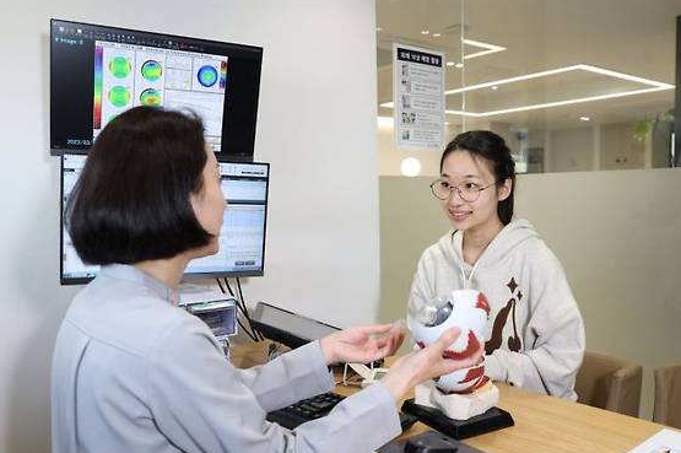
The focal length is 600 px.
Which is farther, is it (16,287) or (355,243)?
(355,243)

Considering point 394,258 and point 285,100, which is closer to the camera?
point 285,100

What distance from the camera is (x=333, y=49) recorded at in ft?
7.66

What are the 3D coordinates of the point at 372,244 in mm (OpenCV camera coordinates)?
(132, 77, 2492)

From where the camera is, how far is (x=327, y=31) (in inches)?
91.1

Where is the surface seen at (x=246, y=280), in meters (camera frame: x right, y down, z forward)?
(-0.34, 0.19, 2.11)

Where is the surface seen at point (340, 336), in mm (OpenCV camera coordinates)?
(0, 243, 1309)

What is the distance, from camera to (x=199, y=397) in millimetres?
822

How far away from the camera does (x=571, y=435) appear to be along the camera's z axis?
1232mm

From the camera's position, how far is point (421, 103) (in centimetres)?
273

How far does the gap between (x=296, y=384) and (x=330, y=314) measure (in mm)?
1118

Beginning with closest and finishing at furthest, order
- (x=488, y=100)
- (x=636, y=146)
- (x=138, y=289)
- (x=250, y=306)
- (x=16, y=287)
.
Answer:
(x=138, y=289) < (x=16, y=287) < (x=250, y=306) < (x=636, y=146) < (x=488, y=100)

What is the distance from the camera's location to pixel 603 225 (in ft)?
9.51

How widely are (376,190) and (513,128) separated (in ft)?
3.50

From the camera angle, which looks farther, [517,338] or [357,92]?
[357,92]

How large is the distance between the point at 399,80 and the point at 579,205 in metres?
1.10

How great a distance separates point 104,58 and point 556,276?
4.74 feet

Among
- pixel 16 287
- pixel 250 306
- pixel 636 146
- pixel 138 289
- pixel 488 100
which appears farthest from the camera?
pixel 488 100

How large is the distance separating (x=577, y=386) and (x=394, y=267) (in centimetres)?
187

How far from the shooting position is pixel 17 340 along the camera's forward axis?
1.67 meters

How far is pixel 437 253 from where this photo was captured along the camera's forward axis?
209cm

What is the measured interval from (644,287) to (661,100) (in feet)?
2.76

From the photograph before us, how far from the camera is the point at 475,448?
46.1 inches
